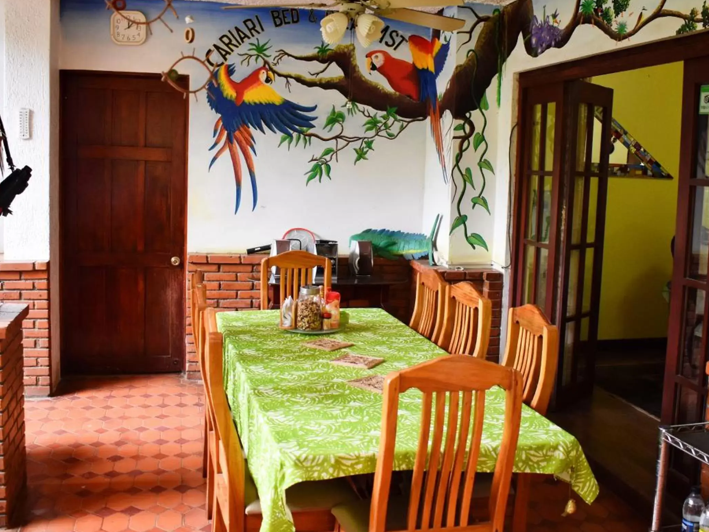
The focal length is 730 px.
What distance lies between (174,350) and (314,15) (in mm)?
2479

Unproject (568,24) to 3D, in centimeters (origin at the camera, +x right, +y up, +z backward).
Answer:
(118, 133, -393)

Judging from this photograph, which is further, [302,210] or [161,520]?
[302,210]

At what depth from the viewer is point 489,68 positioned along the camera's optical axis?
4753 mm

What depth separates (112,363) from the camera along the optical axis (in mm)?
5078

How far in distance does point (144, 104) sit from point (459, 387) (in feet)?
12.1

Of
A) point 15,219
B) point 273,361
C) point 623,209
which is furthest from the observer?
point 623,209

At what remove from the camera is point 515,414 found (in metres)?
1.95

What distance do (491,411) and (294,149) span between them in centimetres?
297

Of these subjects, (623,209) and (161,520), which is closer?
(161,520)

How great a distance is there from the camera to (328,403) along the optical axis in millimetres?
2404

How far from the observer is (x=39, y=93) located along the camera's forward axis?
446 centimetres

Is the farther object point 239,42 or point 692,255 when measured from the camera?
point 239,42

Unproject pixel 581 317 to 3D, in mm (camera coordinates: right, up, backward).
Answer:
(1415, -320, -4500)

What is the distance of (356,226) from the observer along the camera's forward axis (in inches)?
203

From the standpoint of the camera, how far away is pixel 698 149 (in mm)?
3134

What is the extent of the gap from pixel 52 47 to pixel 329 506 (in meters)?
3.55

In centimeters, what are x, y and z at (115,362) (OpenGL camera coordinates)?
(-164, -66, -508)

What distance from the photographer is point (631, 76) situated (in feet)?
18.3

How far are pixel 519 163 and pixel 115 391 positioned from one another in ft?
9.77

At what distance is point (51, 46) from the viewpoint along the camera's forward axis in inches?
176

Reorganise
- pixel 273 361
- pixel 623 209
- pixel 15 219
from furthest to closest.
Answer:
pixel 623 209 → pixel 15 219 → pixel 273 361

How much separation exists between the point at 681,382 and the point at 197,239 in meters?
3.09
